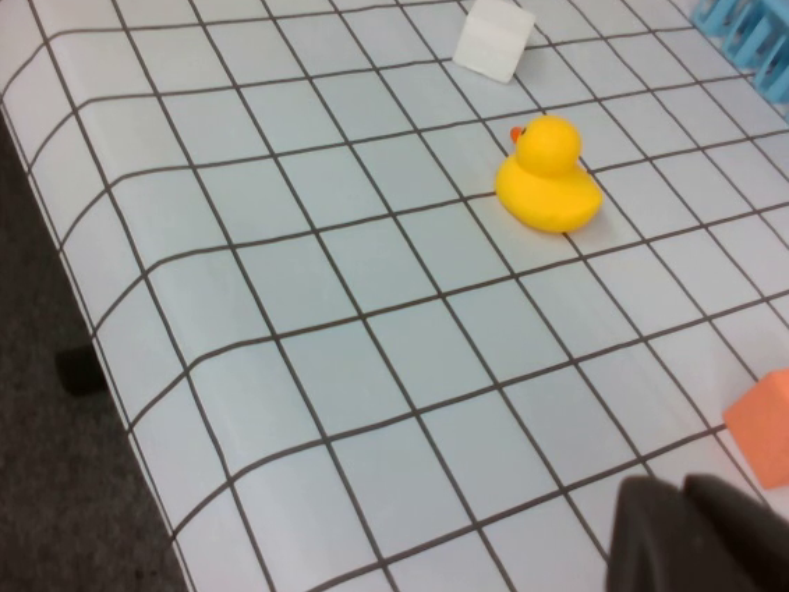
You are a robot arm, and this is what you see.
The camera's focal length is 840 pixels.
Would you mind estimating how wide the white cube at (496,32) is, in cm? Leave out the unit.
3.4
